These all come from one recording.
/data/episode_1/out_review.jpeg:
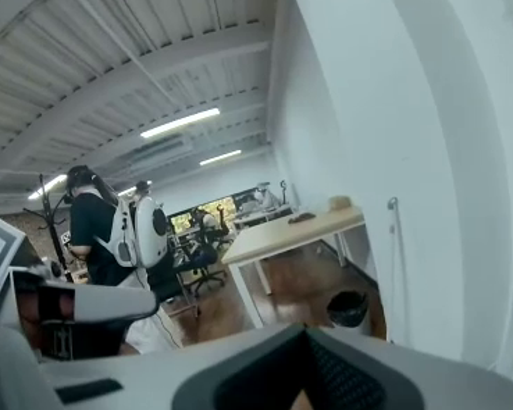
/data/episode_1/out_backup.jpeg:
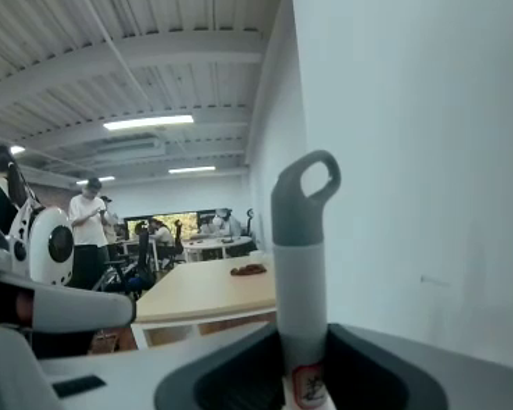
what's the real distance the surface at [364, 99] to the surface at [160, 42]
2.50 m
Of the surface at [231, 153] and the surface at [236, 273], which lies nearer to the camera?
the surface at [236, 273]
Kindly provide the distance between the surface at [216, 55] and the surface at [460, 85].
2.45 m
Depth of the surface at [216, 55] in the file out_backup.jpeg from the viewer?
2.00 m
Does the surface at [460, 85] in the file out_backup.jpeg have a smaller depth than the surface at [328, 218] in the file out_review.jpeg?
yes
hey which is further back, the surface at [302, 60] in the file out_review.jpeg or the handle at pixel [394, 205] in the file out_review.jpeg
the surface at [302, 60] in the file out_review.jpeg
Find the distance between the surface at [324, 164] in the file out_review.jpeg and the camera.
1.99 m
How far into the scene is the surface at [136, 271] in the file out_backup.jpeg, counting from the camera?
2.54 m
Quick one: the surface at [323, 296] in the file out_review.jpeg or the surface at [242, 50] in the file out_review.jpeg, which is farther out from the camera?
the surface at [242, 50] in the file out_review.jpeg
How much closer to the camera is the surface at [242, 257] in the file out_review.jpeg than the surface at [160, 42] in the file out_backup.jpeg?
0.61 m
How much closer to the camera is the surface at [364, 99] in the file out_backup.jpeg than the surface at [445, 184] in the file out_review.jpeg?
0.07 m
